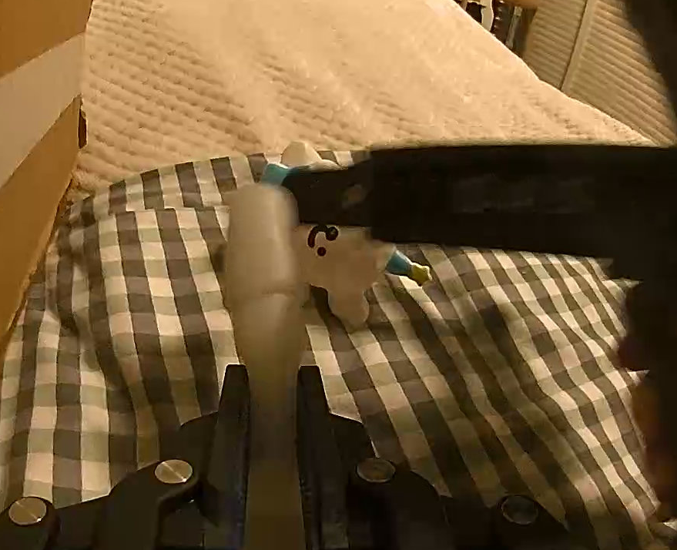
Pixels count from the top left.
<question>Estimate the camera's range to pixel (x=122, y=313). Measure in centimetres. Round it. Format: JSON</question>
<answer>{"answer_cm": 16}</answer>
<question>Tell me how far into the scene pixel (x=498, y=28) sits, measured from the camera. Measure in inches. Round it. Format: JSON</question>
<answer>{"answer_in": 81}</answer>
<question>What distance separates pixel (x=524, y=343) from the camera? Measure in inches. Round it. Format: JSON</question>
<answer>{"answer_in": 8}</answer>
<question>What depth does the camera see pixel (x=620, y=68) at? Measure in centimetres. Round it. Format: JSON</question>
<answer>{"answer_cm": 176}</answer>
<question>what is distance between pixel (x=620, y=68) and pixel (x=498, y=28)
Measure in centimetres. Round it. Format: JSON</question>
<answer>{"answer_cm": 65}</answer>
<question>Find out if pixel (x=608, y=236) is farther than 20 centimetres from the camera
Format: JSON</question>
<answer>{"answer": false}</answer>
